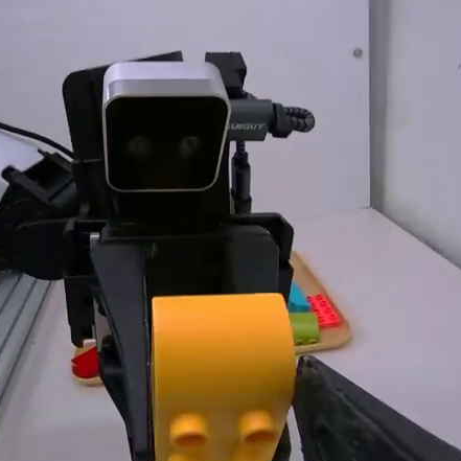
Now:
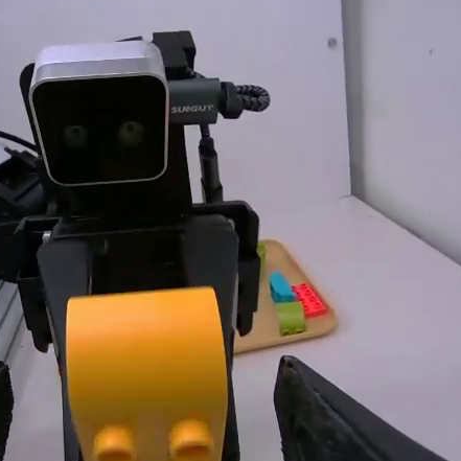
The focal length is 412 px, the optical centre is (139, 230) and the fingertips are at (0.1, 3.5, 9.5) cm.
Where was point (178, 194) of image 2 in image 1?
[216, 204]
